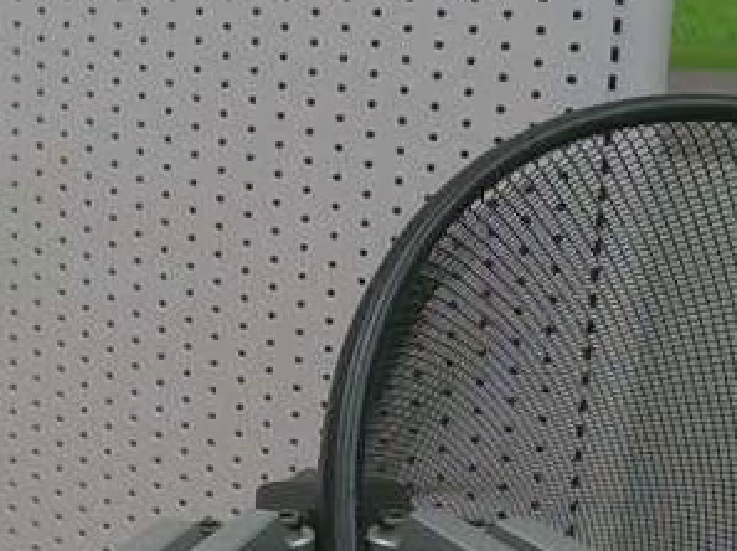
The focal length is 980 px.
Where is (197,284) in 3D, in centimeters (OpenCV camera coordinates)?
(-10.0, 0.5, 55.8)

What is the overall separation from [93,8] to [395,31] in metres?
0.182

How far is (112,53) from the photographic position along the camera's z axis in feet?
1.825

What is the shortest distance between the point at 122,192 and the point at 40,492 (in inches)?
8.01

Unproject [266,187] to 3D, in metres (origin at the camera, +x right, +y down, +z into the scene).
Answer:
(-0.058, -0.049, 0.542)

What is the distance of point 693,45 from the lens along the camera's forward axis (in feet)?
3.162

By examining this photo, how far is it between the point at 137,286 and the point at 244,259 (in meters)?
0.072

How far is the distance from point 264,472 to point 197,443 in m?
0.044

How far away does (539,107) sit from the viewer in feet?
1.656

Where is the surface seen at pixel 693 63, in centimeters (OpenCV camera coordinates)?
(31.1, -20.5, 96.7)

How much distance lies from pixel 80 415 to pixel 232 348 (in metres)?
0.114

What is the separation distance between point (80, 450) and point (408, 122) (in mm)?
286

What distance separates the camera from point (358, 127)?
0.526 metres

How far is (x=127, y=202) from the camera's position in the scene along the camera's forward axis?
0.564 m

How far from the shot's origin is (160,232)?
56.1 cm

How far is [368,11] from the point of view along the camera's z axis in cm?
52.0

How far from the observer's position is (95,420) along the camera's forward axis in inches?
23.12

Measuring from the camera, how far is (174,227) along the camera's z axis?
1.832 feet
